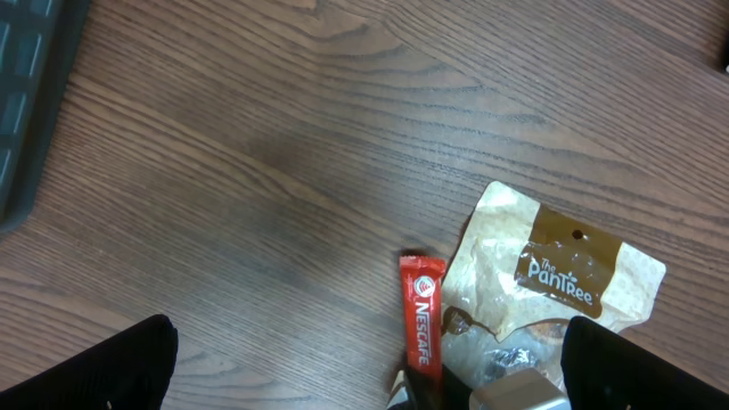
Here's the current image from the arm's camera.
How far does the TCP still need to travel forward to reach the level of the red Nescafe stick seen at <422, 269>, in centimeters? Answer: about 15.9 cm
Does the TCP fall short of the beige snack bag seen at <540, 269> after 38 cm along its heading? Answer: nope
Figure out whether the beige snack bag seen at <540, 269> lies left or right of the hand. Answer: right
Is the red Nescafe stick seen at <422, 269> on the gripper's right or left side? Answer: right
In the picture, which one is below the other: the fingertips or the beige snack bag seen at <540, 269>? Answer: the fingertips
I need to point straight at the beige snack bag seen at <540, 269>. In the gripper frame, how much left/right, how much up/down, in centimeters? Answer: 13.1 cm to the right; 9.2 cm down
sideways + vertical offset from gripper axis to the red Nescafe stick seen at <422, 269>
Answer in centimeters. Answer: 4.2 cm to the right; 9.4 cm down
